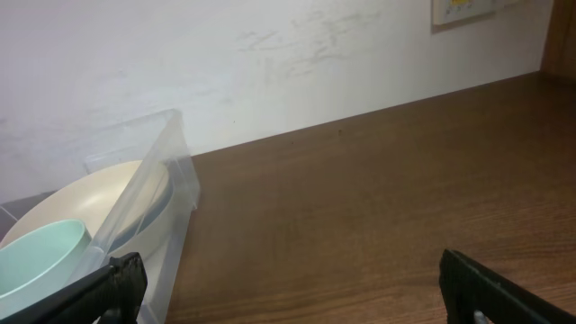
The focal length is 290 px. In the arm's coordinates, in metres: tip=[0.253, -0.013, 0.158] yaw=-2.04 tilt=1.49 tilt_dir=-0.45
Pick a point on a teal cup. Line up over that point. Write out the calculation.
Teal cup: pixel (40, 256)
Going straight down, the gripper lands: below the image
Gap right in the image ≈ -0.218 m
Gap up in the image ≈ 0.098 m
Image right, in the arm's axes = (cos(yaw), sin(yaw)) = (cos(-2.04), sin(-2.04)) = (-0.452, -0.892)
Image up, in the arm's axes = (-sin(yaw), cos(yaw)) = (0.892, -0.452)
Move = gap right × image right + gap up × image up = -0.218 × (-0.452, -0.892) + 0.098 × (0.892, -0.452) = (0.186, 0.150) m
Goal = tip + move = (0.253, -0.013) + (0.186, 0.150) = (0.439, 0.137) m
Length of the move = √(0.186² + 0.150²) = 0.239 m
Lined up before moving (within 0.02 m)? 0.239 ≥ 0.02, so no
